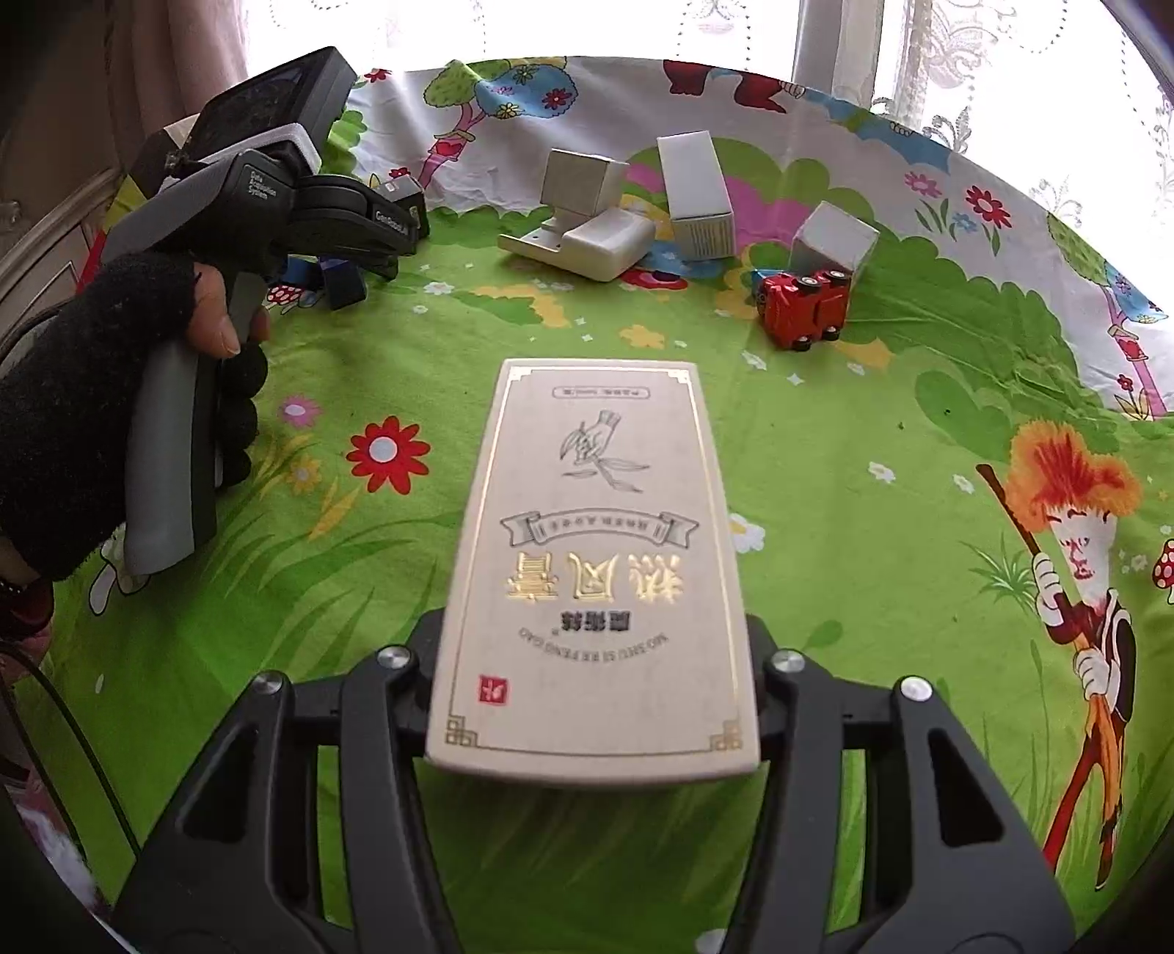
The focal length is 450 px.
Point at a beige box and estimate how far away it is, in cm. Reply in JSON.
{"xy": [596, 643], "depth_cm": 6.6}
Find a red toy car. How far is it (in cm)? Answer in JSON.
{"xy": [800, 310], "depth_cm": 19.4}
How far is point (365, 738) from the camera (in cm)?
5.2
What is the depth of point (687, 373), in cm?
10.8
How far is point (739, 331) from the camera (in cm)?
21.3
